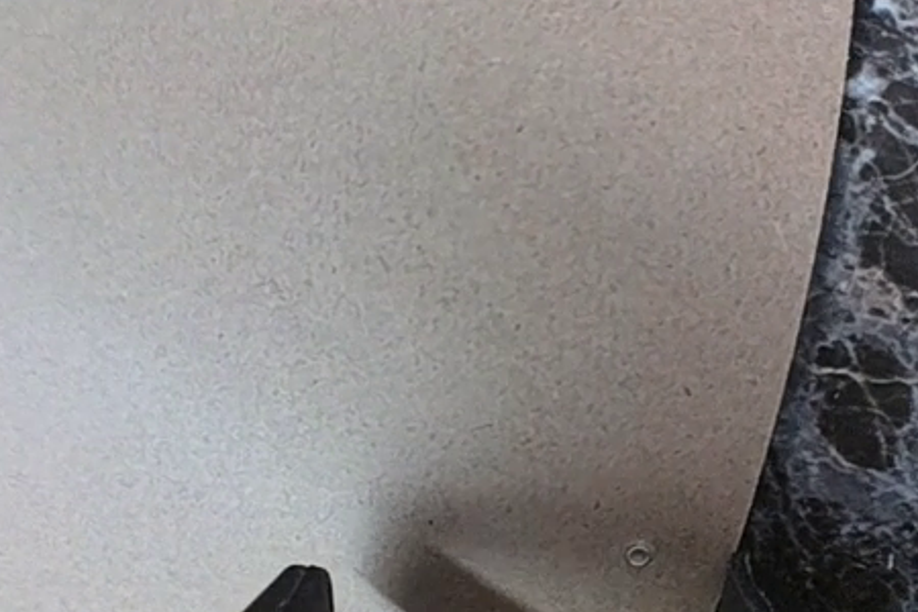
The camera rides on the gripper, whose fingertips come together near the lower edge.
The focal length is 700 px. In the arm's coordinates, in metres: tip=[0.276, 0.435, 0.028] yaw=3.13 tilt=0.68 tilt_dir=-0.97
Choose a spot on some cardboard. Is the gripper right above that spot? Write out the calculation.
Cardboard: at (364, 115)
Where the gripper would land: (547, 582)
Offset right in the image: about -0.029 m
Offset up in the image: about 0.077 m
Image right, in the arm's axes = (cos(yaw), sin(yaw)) = (cos(3.13), sin(3.13)) = (-1.000, 0.012)
Image up, in the arm's axes = (-sin(yaw), cos(yaw)) = (-0.012, -1.000)
Move = offset right * image right + offset up * image up = -0.029 * (-1.000, 0.012) + 0.077 * (-0.012, -1.000) = (0.028, -0.077) m
Target = tip + move = (0.276, 0.435) + (0.028, -0.077) = (0.304, 0.358) m
Length of the move = sqrt(0.028^2 + (-0.077)^2) = 0.082 m
Lined up (within 0.02 m)? 0.082 >= 0.02, so no
